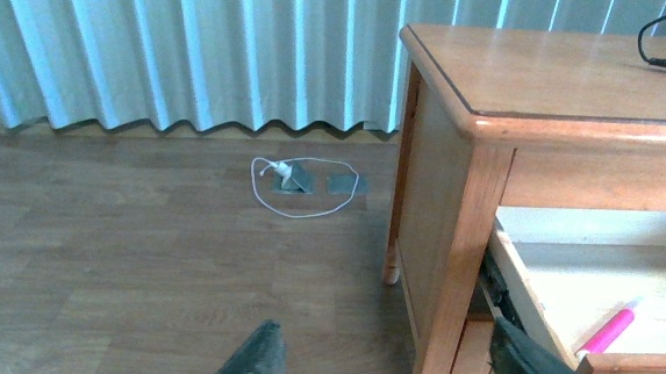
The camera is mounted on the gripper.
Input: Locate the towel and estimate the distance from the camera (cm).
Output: Not found
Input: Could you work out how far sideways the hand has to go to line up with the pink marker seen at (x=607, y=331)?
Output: Right: 25.8 centimeters
